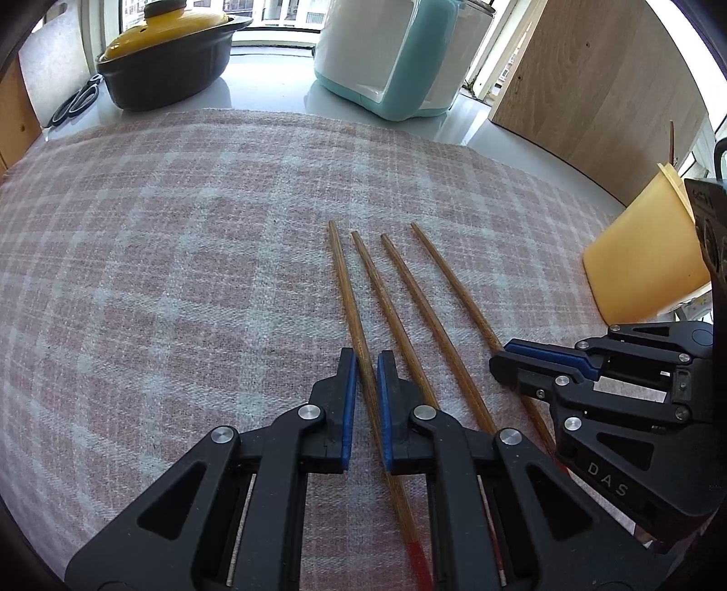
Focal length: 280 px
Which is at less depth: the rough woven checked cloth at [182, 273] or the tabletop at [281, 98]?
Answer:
Measured from the camera, the closer of the rough woven checked cloth at [182, 273] and the tabletop at [281, 98] is the rough woven checked cloth.
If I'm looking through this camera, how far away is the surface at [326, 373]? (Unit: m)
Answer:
Looking through the camera, the surface at [326, 373] is about 0.121 metres away.
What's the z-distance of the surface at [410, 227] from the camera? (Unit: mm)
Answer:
In this image, the depth of the surface at [410, 227] is roughly 172 millimetres.
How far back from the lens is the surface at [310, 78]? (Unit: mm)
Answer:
From the lens, the surface at [310, 78] is about 252 millimetres away.
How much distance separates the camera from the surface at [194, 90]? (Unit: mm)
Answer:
Relative to the camera, the surface at [194, 90] sits at a depth of 194 millimetres.
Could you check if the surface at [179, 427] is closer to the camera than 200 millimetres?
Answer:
Yes.
